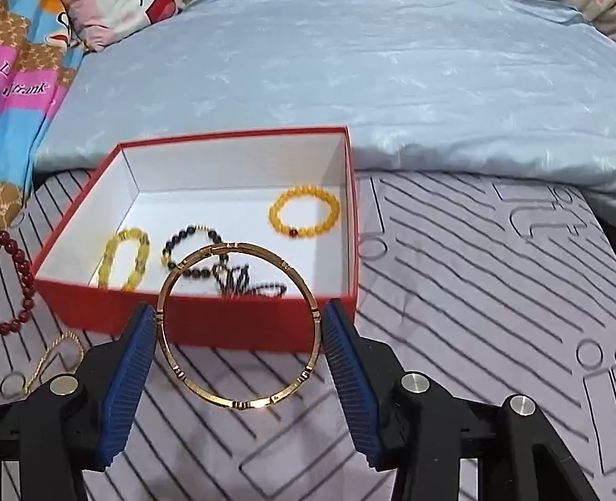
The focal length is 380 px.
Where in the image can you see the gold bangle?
(241, 326)

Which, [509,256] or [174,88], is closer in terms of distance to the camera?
[509,256]

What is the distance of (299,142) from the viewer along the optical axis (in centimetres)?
33.6

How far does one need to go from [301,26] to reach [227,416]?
2.298 feet

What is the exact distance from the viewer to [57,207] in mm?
377

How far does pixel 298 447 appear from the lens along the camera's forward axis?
0.682 ft

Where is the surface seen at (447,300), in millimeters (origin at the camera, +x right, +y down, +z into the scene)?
(104, 38, 271)

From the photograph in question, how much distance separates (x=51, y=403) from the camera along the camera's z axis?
2.46 inches

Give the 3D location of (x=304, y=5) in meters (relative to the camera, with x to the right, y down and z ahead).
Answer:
(0.013, -0.572, 0.773)

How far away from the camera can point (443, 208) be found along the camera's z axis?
1.105 feet

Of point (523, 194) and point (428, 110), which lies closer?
point (523, 194)

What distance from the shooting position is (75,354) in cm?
24.9

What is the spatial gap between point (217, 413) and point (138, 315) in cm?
14.5

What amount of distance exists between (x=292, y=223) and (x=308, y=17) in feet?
1.941

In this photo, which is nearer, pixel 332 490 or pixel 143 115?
pixel 332 490

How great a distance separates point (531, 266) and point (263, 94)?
0.361m

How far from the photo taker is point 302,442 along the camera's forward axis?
0.210 m

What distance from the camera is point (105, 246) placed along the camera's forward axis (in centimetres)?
32.2
